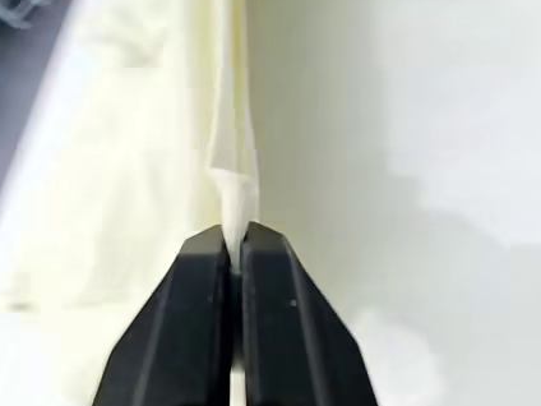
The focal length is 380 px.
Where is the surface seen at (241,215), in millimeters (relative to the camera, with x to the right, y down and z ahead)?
(-6, 3, 82)

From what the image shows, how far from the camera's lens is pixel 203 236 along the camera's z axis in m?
0.083

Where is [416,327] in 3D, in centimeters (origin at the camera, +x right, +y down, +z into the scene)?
(5.2, 4.4, 13.5)

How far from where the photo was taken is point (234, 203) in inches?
3.32

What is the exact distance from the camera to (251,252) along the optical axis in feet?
0.240

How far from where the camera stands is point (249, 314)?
2.41 inches

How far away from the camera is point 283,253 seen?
0.073 m

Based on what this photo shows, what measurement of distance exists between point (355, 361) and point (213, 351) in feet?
0.071

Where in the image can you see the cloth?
[226,107]

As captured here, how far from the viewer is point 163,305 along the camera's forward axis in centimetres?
6.3

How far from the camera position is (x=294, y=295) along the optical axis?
0.064 meters

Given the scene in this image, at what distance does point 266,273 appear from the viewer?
6.8cm
